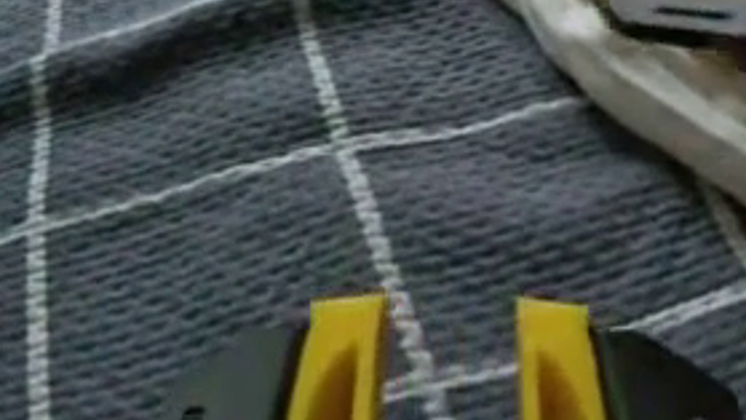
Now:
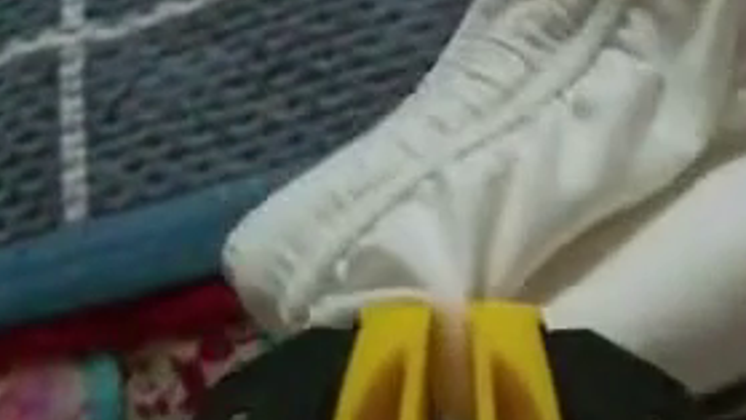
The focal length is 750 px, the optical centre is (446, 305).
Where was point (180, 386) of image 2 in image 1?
out of view
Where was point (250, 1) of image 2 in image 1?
out of view
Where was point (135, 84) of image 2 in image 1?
out of view
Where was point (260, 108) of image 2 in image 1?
out of view
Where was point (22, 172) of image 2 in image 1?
out of view
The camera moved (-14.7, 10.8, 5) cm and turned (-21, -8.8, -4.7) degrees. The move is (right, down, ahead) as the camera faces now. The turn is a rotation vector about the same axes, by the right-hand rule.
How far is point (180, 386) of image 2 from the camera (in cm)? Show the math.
In image 1: out of view, so can't triangulate
Depth ≈ 27.5 cm
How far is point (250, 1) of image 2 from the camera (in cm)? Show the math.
In image 1: out of view, so can't triangulate
Depth ≈ 29.6 cm
